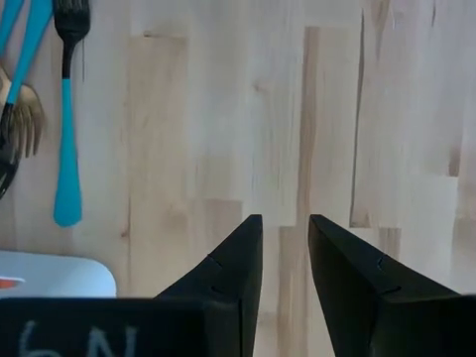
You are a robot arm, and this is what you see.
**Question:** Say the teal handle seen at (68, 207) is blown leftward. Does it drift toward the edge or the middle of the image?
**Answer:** the edge

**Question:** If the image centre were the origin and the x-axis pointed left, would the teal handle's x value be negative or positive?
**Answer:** positive

